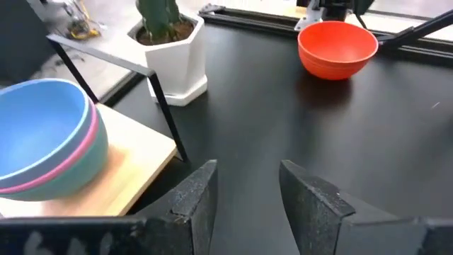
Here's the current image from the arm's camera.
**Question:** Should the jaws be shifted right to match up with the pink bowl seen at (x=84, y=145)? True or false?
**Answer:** false

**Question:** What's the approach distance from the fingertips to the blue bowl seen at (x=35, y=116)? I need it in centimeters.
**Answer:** 20.5 centimetres

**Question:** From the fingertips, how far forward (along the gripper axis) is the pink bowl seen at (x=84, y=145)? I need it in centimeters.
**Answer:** 14.4 centimetres

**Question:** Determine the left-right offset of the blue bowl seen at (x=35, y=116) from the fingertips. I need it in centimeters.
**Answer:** 27.9 centimetres to the left

